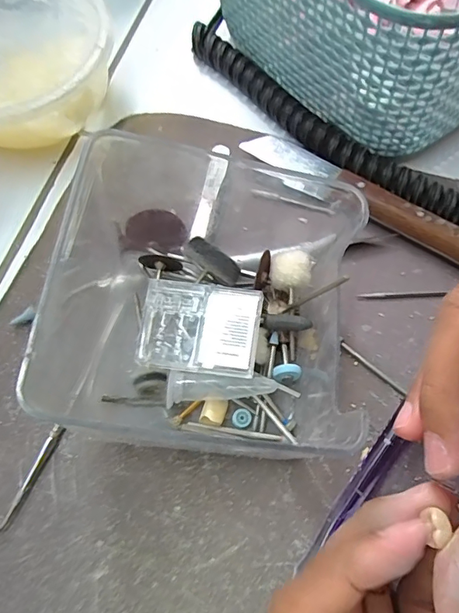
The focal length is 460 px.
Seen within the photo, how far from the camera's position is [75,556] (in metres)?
0.17

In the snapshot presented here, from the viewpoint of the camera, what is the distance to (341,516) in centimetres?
16.0

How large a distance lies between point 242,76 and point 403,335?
6.77 inches

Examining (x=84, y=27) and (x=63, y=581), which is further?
(x=84, y=27)

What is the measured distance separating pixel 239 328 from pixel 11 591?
0.422 feet

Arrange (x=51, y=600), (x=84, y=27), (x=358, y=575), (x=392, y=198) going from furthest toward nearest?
(x=84, y=27)
(x=392, y=198)
(x=51, y=600)
(x=358, y=575)

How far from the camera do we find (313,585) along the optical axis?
115 mm

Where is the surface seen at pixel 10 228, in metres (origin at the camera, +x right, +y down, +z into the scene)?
(-0.109, -0.037, 0.250)

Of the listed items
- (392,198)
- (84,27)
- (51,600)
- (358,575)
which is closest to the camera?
(358,575)

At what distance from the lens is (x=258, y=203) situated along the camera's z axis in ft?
0.80

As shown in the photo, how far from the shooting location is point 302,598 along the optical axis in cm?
11.4

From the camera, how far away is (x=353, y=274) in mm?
216

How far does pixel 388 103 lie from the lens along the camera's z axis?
0.21m

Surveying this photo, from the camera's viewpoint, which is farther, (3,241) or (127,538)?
(3,241)

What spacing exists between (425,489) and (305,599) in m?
0.04

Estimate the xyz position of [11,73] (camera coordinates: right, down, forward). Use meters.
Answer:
(-0.101, -0.108, 0.242)

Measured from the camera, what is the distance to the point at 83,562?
171mm

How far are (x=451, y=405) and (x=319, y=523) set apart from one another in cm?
8.1

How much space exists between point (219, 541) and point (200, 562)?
0.034 feet

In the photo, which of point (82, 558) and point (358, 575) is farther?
point (82, 558)

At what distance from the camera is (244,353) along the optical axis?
174mm

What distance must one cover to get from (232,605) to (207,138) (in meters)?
0.22

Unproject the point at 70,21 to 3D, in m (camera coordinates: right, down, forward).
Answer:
(-0.077, -0.139, 0.252)
